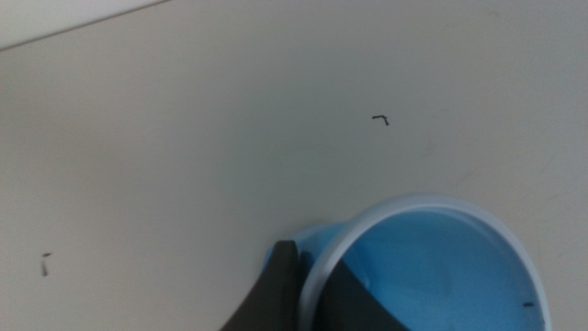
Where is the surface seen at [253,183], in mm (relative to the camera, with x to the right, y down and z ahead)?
(-29, 13, 300)

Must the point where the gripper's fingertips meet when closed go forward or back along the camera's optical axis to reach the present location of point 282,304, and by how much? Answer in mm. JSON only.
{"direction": "back", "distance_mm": 34}

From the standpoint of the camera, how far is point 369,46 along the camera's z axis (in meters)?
0.358

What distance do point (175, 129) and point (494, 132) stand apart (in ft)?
0.825

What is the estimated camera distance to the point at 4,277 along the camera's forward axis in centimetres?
24.2

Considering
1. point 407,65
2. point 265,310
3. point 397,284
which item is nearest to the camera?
point 265,310

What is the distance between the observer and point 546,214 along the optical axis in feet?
1.051

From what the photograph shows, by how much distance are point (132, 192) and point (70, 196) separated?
3.7cm

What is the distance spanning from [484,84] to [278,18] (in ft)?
0.599

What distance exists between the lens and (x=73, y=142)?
10.80 inches

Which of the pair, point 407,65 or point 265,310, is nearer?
point 265,310

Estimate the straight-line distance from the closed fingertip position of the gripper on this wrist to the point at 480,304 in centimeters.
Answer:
7.1

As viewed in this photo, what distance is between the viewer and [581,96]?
363 mm

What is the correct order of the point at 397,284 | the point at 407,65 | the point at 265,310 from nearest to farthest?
1. the point at 265,310
2. the point at 397,284
3. the point at 407,65

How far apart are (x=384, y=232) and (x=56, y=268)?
195 mm

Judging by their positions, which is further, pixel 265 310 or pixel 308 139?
pixel 308 139

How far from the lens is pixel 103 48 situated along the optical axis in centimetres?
30.1

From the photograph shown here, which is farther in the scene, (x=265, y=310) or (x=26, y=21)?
(x=26, y=21)

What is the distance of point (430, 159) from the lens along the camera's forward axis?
0.326m

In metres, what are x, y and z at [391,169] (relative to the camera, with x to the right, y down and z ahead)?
(0.075, 0.003, 0.319)

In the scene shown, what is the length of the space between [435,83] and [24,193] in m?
0.313

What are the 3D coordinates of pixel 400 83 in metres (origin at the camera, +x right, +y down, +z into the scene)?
(0.089, -0.069, 0.348)

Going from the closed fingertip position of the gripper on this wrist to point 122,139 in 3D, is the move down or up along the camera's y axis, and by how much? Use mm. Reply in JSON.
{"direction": "up", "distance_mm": 49}

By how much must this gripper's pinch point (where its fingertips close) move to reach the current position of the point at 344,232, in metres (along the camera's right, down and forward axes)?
(0.021, 0.002, 0.087)

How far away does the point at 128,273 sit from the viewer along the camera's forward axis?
0.830ft

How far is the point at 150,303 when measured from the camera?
0.818ft

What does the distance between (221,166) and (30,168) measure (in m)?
0.120
